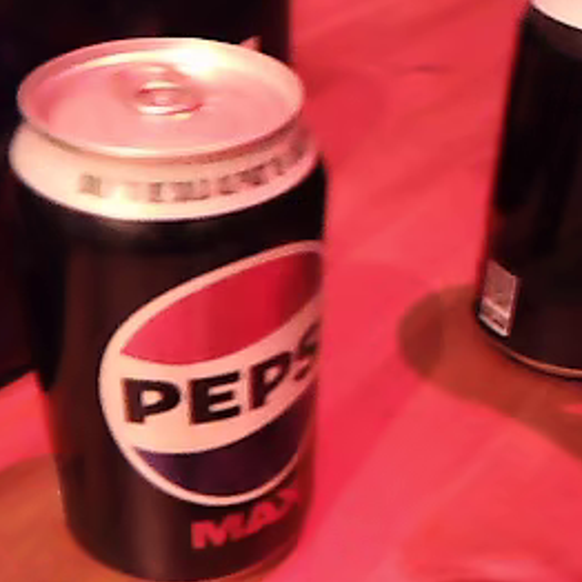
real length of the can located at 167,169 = 4.7 in
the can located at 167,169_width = 2.4 in
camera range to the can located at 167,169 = 7.0 in
